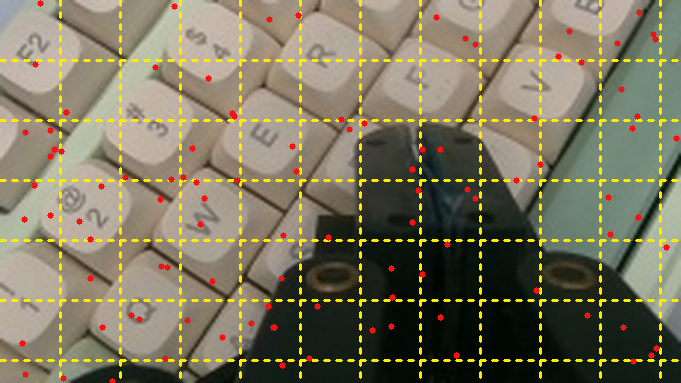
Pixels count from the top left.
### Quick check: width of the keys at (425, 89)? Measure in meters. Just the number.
0.017

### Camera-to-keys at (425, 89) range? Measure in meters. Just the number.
0.116

